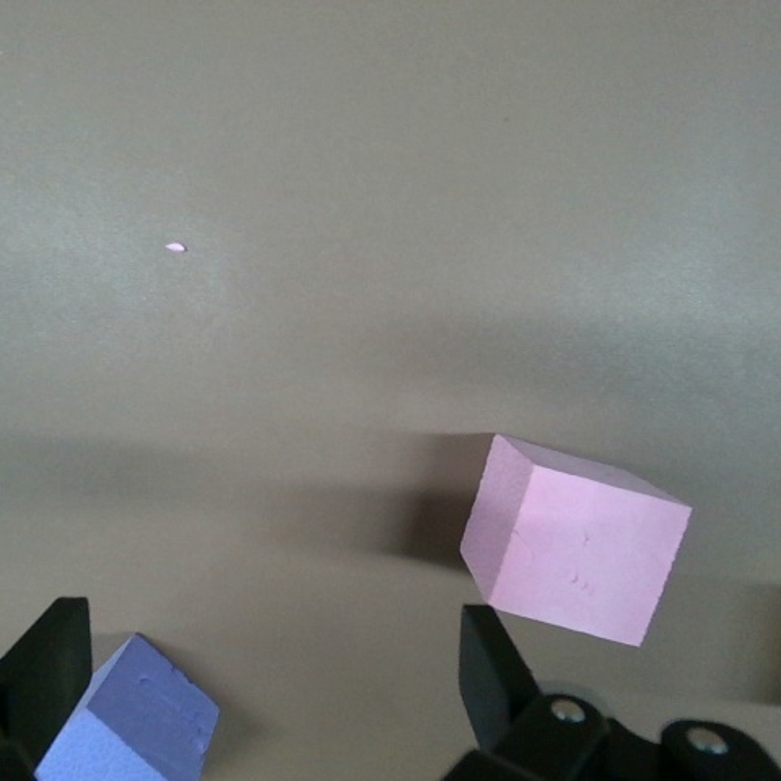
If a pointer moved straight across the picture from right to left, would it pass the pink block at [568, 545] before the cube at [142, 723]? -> yes
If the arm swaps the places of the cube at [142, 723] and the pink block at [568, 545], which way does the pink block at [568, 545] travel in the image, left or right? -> left
